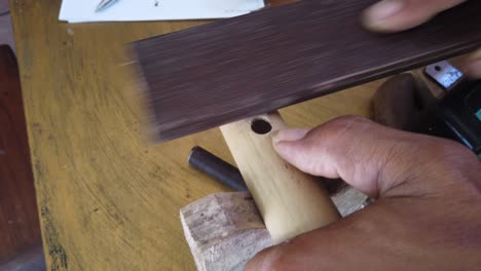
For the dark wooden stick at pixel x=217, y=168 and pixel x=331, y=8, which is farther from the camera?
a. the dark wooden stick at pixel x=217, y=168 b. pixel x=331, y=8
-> a.
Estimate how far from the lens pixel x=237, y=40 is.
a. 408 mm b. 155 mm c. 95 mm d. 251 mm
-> d.
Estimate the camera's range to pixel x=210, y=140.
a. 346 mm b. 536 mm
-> a.
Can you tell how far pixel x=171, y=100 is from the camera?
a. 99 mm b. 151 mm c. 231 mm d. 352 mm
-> c.
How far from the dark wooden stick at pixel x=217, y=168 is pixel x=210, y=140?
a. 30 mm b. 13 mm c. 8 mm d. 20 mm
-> a.
